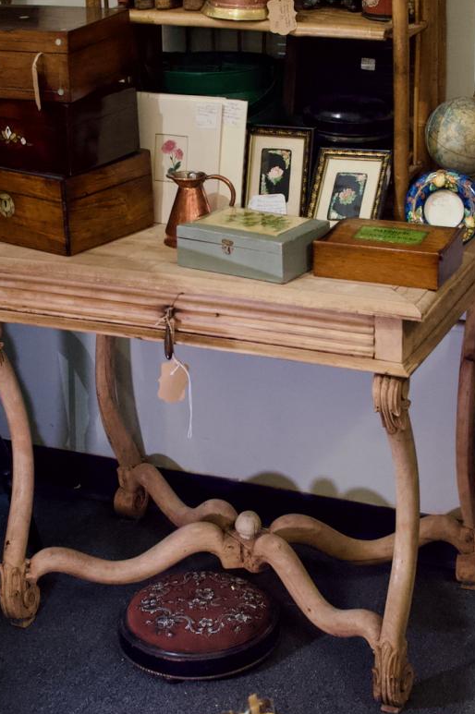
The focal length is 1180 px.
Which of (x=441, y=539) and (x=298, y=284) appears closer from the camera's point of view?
(x=298, y=284)

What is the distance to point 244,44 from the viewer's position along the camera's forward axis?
289cm

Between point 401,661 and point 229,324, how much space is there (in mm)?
814

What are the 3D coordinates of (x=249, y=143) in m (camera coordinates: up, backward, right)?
(0.48, -2.63, 0.03)

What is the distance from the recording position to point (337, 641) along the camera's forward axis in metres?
2.83

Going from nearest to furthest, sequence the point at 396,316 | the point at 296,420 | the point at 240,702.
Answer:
the point at 396,316 → the point at 240,702 → the point at 296,420

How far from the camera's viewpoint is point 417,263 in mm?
2249

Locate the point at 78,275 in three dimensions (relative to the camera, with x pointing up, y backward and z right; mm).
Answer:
(171, -2463, -335)

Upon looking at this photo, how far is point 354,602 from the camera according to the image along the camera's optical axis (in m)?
2.95

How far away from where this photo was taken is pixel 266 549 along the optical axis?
8.90 feet

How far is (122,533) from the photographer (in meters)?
3.31

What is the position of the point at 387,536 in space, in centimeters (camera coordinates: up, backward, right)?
(-46, -304, 38)

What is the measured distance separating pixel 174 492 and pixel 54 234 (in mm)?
977

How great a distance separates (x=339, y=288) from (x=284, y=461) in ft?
3.46

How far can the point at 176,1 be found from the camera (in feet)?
8.67

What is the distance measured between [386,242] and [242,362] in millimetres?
956

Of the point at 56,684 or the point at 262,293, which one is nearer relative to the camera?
the point at 262,293

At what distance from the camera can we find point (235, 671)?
8.86 feet

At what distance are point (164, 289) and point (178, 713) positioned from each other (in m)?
0.94

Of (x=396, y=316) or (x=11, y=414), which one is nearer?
(x=396, y=316)

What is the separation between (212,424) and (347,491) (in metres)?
0.42

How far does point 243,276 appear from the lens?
236 cm

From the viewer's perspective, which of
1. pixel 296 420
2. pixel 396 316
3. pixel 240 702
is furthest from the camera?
pixel 296 420
